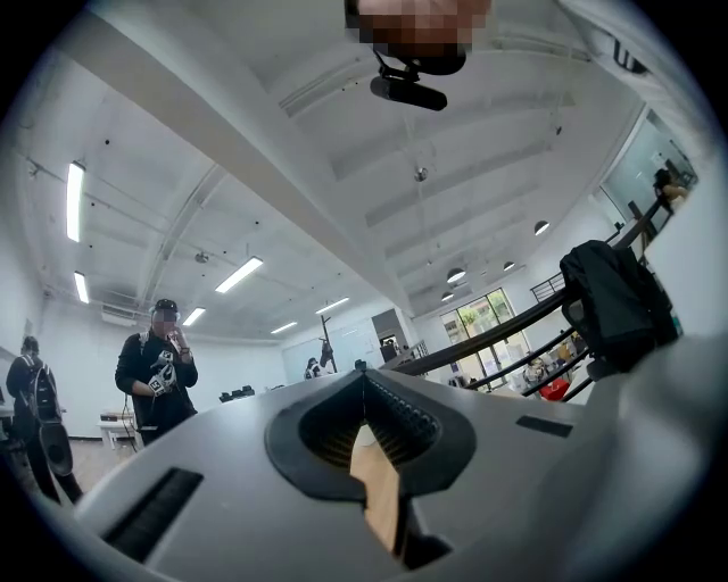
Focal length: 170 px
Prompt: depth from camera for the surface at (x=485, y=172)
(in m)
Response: 2.785 meters

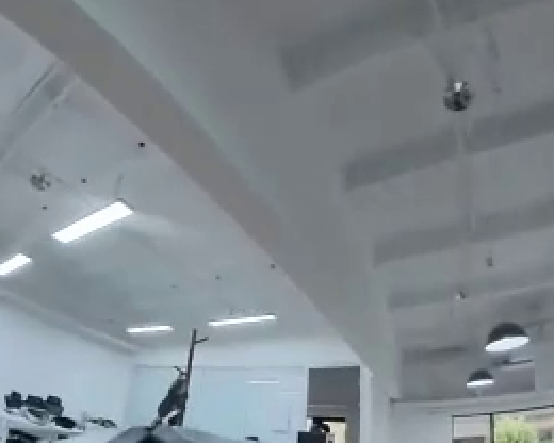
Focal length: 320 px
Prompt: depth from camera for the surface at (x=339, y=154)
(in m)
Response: 3.268 meters

